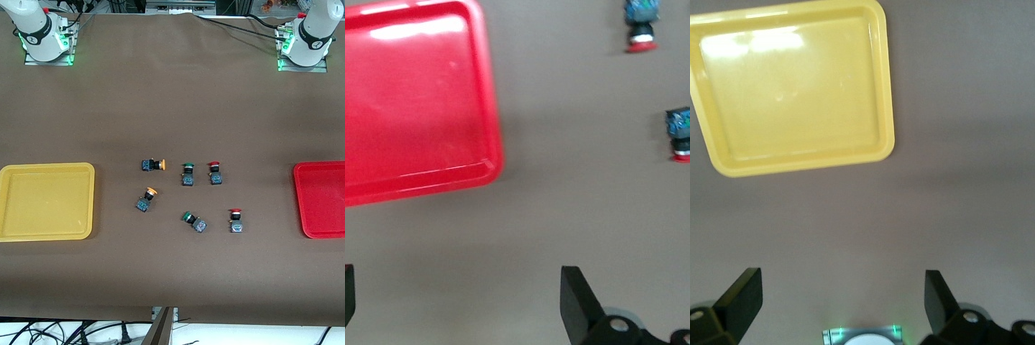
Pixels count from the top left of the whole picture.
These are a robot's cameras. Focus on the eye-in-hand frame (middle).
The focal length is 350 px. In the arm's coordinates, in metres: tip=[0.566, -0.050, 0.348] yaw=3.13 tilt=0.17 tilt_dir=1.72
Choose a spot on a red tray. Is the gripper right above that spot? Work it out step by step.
Red tray: pixel (360, 101)
Going straight down, the gripper lands at: (466, 122)
Offset right in the image ≈ -0.149 m
Offset up in the image ≈ 0.035 m
Image right, in the arm's axes = (cos(yaw), sin(yaw)) = (cos(3.13), sin(3.13)) = (-1.000, 0.012)
Image up, in the arm's axes = (-sin(yaw), cos(yaw)) = (-0.012, -1.000)
Move = offset right · image right + offset up · image up = -0.149 · (-1.000, 0.012) + 0.035 · (-0.012, -1.000) = (0.149, -0.037) m
Target = tip + move = (0.566, -0.050) + (0.149, -0.037) = (0.715, -0.087) m
Distance to move = √(0.149² + (-0.037)²) = 0.154 m
Lined up (within 0.02 m)? 0.154 ≥ 0.02, so no
